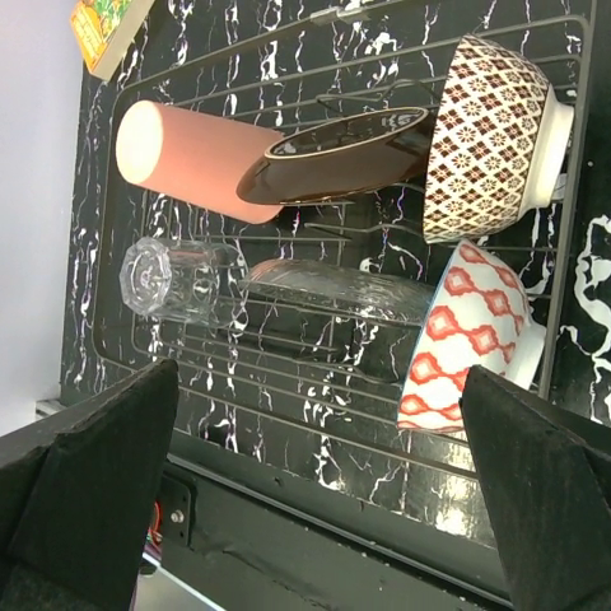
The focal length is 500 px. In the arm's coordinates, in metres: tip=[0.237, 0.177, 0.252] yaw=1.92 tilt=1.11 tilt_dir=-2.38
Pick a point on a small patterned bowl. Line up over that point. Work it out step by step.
Small patterned bowl: pixel (469, 337)
Where the gripper would land: (542, 364)
Gap right in the picture ~ 0.001 m
Gap up in the picture ~ 0.015 m
Picture right, in the arm's axes = (cos(yaw), sin(yaw)) = (cos(1.92), sin(1.92)) = (-0.342, 0.940)
Picture up, in the arm's axes = (-sin(yaw), cos(yaw)) = (-0.940, -0.342)
Move = gap right * picture right + gap up * picture up = 0.001 * (-0.342, 0.940) + 0.015 * (-0.940, -0.342) = (-0.014, -0.004) m
Target = tip + move = (0.237, 0.177) + (-0.014, -0.004) = (0.223, 0.173) m
Distance to move = sqrt((-0.014)**2 + (-0.004)**2) = 0.015 m
Lined up before moving (within 0.02 m)? 0.015 < 0.02, so yes
